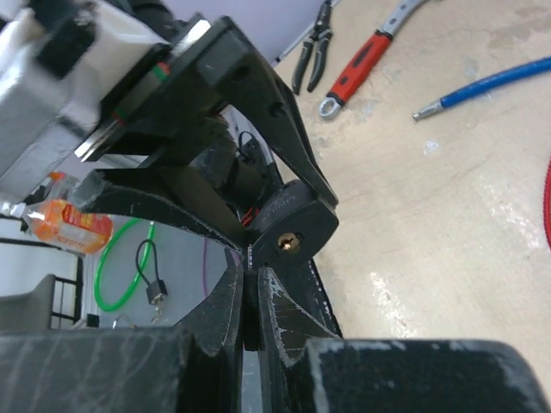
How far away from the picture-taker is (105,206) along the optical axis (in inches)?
6.52

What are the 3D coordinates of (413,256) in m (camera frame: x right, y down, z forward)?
(0.137, 0.050, 0.378)

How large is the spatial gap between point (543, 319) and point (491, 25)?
30.7cm

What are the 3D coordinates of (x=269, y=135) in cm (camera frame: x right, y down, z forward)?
(-0.3, -3.4, 18.1)

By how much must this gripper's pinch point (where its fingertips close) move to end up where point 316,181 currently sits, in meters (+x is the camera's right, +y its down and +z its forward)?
(0.031, -0.042, 0.059)

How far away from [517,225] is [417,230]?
86 mm

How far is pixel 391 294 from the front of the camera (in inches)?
14.91

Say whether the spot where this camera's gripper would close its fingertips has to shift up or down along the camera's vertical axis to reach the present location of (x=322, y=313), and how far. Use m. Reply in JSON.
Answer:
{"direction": "down", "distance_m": 0.092}

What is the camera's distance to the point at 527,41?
1.248 feet

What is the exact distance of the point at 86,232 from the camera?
0.80 meters

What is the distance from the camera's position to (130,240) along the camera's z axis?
2.518 feet

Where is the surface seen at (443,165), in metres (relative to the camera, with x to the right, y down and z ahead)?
(0.172, -0.042, 0.391)

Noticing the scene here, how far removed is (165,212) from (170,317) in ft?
1.49

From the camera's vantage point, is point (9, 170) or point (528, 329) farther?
point (528, 329)

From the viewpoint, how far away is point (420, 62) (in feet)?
1.50

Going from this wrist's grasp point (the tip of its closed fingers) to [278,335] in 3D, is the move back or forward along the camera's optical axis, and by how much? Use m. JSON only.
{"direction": "back", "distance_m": 0.071}

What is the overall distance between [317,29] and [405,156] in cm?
30.3

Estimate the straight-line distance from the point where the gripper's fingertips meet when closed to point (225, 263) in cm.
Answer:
41.4

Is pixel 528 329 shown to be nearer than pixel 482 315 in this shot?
Yes

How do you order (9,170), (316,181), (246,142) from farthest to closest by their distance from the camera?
(246,142)
(316,181)
(9,170)

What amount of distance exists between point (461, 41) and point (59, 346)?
0.50 metres

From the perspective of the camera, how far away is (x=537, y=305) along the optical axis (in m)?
0.30

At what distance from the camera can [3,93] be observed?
8.8 centimetres

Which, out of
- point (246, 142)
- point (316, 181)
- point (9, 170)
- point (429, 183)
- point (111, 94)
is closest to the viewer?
point (9, 170)

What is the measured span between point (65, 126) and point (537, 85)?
1.338 ft

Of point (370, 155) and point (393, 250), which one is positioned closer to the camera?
point (393, 250)

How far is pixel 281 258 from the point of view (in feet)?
0.67
